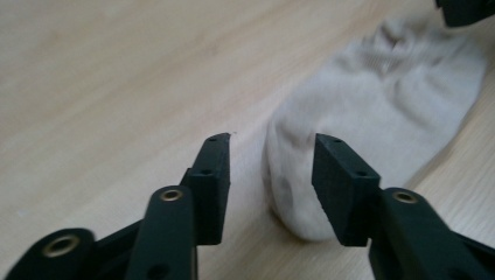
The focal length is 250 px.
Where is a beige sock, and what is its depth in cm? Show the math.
Location: (387, 98)
Edge pixels: (321, 67), (414, 174)
Apparent span = sqrt((414 - 321)**2 + (174 - 67)**2) = 142 px
Real span ~ 8.8 cm
Depth = focal length * real span / apparent span = 250 * 8.8 / 142 = 15.5 cm
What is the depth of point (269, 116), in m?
0.160
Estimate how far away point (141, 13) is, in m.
0.221
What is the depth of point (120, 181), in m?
0.142
